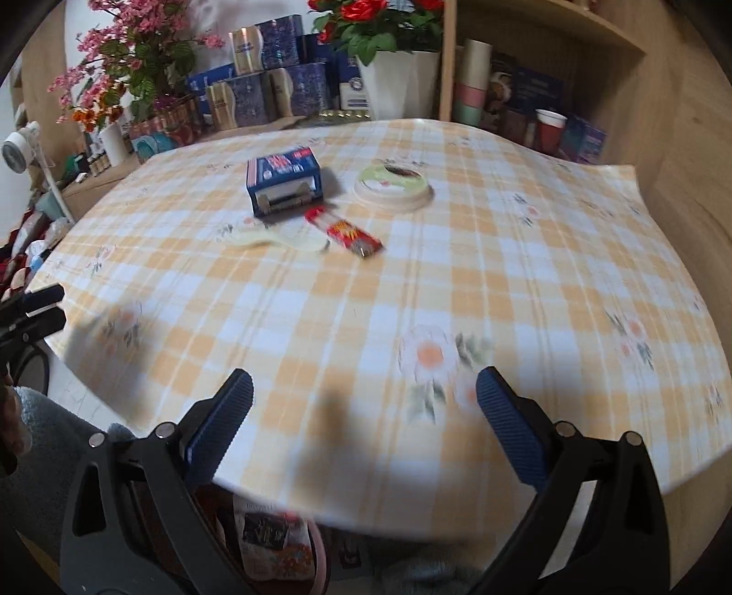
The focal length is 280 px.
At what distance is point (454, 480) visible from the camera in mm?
122

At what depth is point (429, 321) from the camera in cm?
19.2

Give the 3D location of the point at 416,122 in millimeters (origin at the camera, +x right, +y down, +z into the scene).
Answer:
(97, -334, 472)

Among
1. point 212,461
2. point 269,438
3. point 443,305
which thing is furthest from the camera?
point 443,305

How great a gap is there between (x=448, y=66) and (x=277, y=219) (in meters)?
0.418

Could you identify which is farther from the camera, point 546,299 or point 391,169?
point 391,169

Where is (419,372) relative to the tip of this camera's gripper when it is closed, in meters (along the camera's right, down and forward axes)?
(0.032, 0.012, 0.038)

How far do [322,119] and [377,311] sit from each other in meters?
0.658

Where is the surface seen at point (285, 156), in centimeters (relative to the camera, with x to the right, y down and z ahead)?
(-9.9, -16.7, 30.4)

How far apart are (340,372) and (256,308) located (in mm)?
84

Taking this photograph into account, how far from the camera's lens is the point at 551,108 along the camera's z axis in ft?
1.772

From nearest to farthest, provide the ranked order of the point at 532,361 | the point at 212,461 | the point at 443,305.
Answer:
the point at 212,461
the point at 532,361
the point at 443,305

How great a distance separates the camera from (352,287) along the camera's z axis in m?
0.213

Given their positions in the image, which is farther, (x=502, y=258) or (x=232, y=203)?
(x=232, y=203)

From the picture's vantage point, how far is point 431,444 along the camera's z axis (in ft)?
0.452

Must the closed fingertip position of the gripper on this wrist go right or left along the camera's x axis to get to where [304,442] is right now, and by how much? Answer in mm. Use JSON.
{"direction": "left", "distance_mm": 36}

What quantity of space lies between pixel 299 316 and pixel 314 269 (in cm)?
4.8

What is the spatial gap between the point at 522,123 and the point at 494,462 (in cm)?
63.8

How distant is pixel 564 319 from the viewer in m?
0.187

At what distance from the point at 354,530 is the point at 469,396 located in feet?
0.337

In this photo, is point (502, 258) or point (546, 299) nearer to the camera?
point (546, 299)

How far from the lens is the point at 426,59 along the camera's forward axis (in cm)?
39.0

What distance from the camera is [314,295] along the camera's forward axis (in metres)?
0.210

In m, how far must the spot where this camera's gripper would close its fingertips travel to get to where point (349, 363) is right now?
0.046

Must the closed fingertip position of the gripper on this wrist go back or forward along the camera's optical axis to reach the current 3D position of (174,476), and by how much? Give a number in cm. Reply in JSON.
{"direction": "back", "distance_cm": 8.6}

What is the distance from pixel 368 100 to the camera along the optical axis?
19.78 inches

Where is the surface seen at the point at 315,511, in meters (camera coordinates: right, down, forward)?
(-0.027, 0.114, 0.114)
